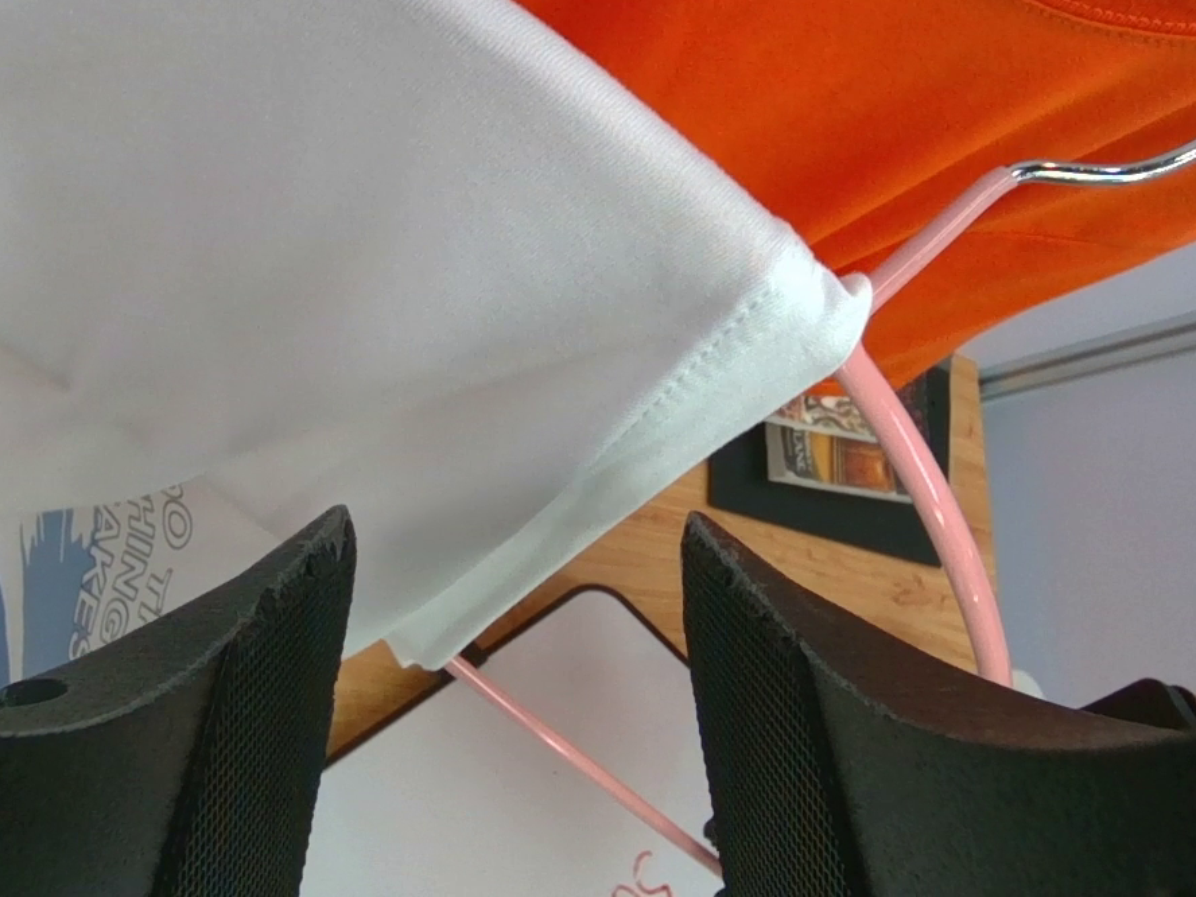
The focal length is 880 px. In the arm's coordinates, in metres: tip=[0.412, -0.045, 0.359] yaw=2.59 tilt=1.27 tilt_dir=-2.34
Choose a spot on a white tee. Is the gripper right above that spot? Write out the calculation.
White tee: at (201, 205)
Where the gripper would land: (462, 547)
Gap right in the picture ≈ -0.053 m
Gap up in the picture ≈ 0.059 m
Picture right, in the arm's axes = (cos(yaw), sin(yaw)) = (cos(2.59), sin(2.59)) = (-0.852, 0.524)
Picture up, in the arm's axes = (-sin(yaw), cos(yaw)) = (-0.524, -0.852)
Move = gap right × picture right + gap up × picture up = -0.053 × (-0.852, 0.524) + 0.059 × (-0.524, -0.852) = (0.014, -0.078) m
Goal = tip + move = (0.412, -0.045) + (0.014, -0.078) = (0.426, -0.123) m
Length of the move = √(0.014² + (-0.078)²) = 0.079 m
Lined up (within 0.02 m)? 0.079 ≥ 0.02, so no
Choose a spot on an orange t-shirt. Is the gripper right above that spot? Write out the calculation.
Orange t-shirt: at (870, 59)
Where the gripper would land: (462, 547)
Gap right in the picture ≈ 0.124 m
Gap up in the picture ≈ 0.159 m
Picture right, in the arm's axes = (cos(yaw), sin(yaw)) = (cos(2.59), sin(2.59)) = (-0.852, 0.524)
Picture up, in the arm's axes = (-sin(yaw), cos(yaw)) = (-0.524, -0.852)
Move = gap right × picture right + gap up × picture up = 0.124 × (-0.852, 0.524) + 0.159 × (-0.524, -0.852) = (-0.189, -0.070) m
Goal = tip + move = (0.412, -0.045) + (-0.189, -0.070) = (0.223, -0.115) m
Length of the move = √((-0.189)² + (-0.070)²) = 0.202 m
Lined up (within 0.02 m)? 0.202 ≥ 0.02, so no
